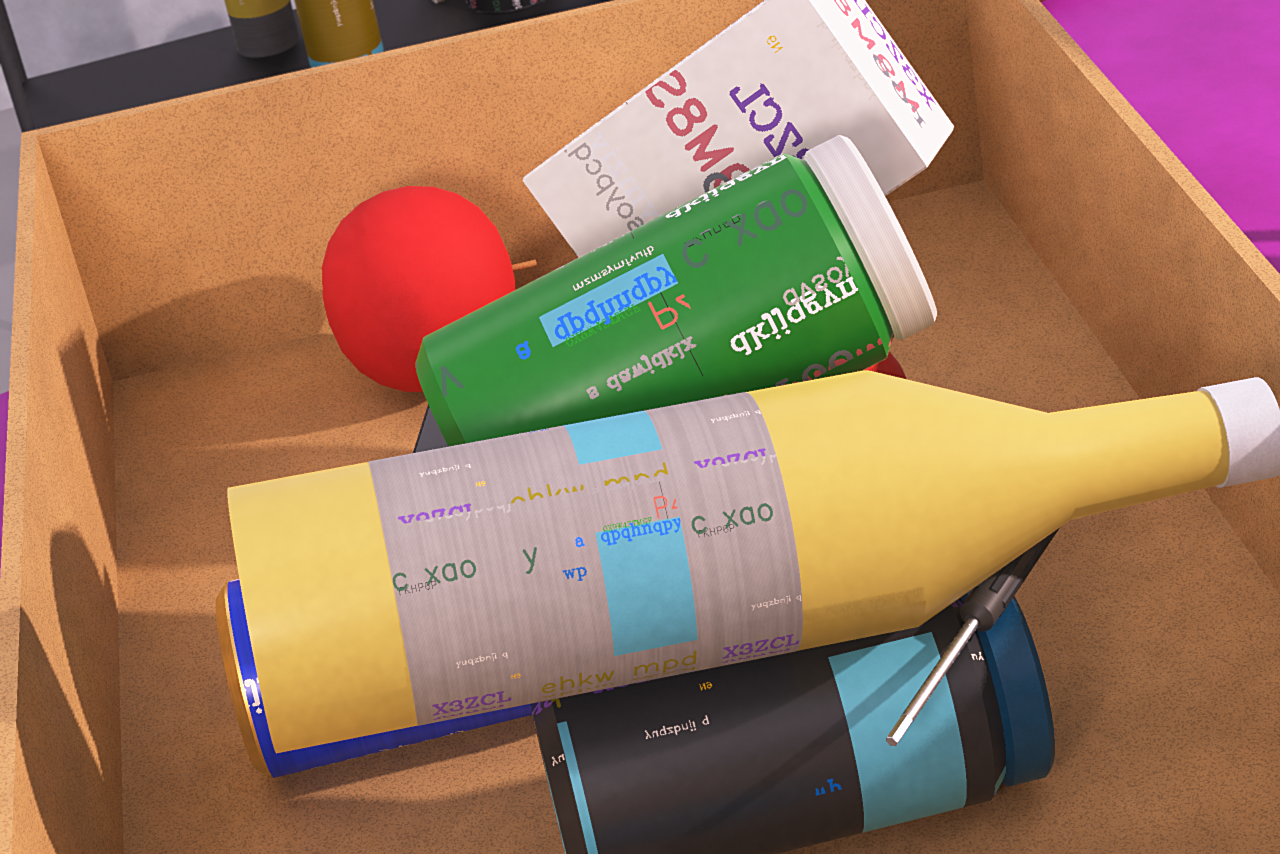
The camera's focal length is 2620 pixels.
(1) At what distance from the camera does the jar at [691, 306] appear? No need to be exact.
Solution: 31 in
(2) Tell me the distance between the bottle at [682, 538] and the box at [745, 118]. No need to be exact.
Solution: 9 in
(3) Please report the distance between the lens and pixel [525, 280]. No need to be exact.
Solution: 44 in
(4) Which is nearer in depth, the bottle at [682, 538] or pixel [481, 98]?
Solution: the bottle at [682, 538]
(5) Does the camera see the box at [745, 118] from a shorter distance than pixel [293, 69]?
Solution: yes
